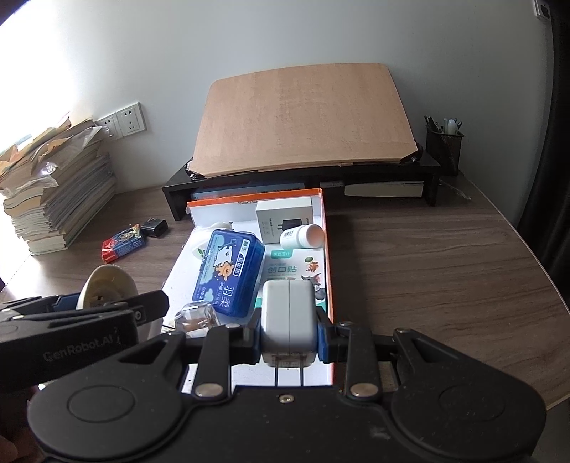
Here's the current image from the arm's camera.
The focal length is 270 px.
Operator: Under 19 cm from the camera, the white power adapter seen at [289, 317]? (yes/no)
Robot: Yes
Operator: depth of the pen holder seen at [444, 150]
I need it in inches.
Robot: About 18.6 in
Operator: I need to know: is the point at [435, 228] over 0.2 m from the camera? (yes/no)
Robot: Yes
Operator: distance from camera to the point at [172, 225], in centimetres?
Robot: About 47.9 cm
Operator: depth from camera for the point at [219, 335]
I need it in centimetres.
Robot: About 8.7 cm
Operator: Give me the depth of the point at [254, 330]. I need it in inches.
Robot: About 4.0 in
